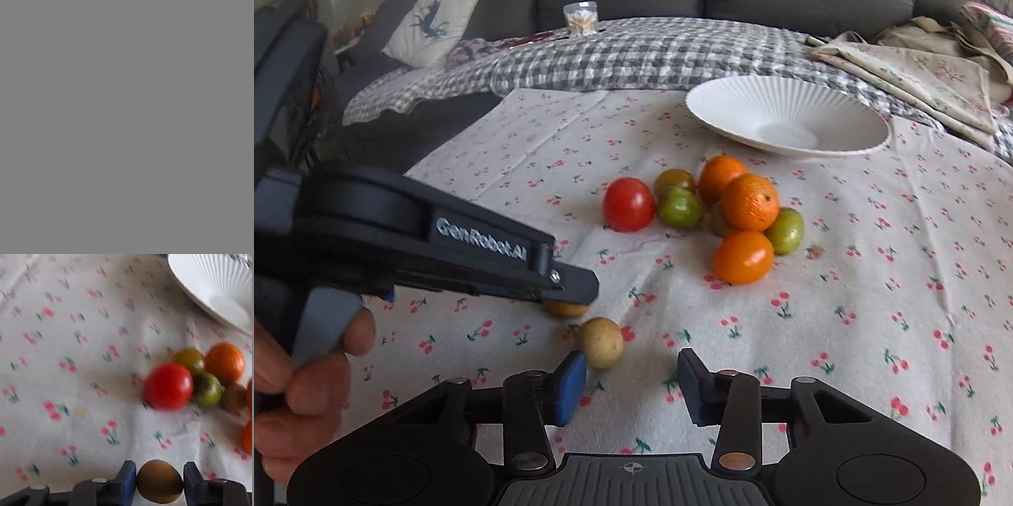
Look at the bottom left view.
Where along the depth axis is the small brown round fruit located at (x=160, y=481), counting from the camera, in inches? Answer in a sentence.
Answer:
The small brown round fruit located at (x=160, y=481) sits 5 in from the camera.
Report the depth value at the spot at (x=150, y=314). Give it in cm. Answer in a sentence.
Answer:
The estimated depth of the spot at (x=150, y=314) from the camera is 30 cm.
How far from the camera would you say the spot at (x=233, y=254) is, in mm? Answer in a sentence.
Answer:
The camera sees the spot at (x=233, y=254) at a depth of 437 mm.
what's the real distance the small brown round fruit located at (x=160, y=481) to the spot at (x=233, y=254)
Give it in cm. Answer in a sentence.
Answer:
As the crow flies, the small brown round fruit located at (x=160, y=481) to the spot at (x=233, y=254) is 44 cm.
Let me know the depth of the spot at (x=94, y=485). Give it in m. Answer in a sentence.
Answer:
The spot at (x=94, y=485) is at a depth of 0.10 m.
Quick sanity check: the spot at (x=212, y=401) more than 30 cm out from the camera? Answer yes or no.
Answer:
no
